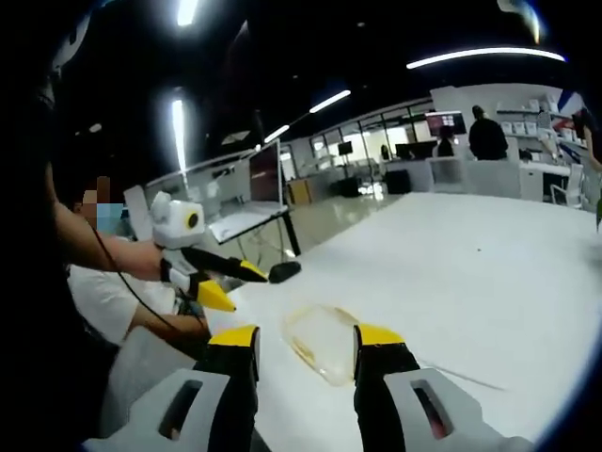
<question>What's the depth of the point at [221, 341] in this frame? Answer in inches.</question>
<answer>3.2 inches.</answer>
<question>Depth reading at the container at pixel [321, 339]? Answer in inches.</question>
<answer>12.2 inches.</answer>
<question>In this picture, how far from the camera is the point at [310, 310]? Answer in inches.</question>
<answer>15.5 inches.</answer>
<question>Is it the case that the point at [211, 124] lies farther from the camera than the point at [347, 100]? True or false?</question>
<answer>False.</answer>
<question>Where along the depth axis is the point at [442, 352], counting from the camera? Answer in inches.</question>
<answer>7.8 inches.</answer>
